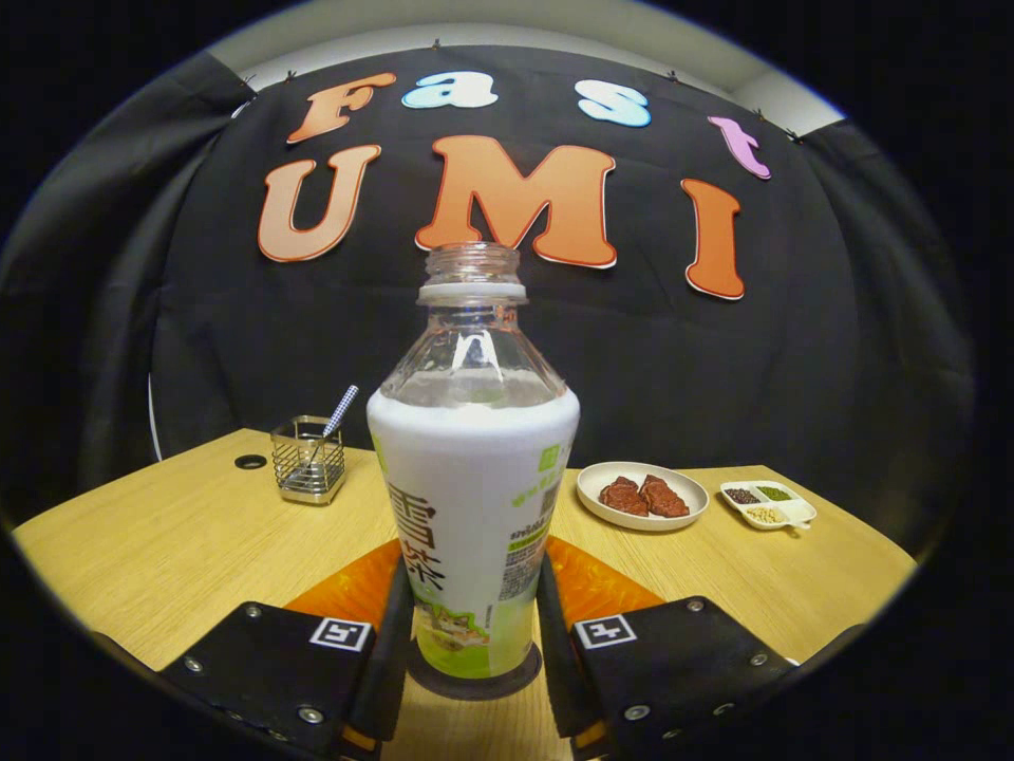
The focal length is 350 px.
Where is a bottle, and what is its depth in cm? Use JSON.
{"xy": [472, 408], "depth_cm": 7.7}
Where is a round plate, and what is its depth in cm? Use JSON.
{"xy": [599, 474], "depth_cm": 47.8}
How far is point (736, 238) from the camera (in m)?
0.492
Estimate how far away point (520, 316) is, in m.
0.544
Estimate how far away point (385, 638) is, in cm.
6.7
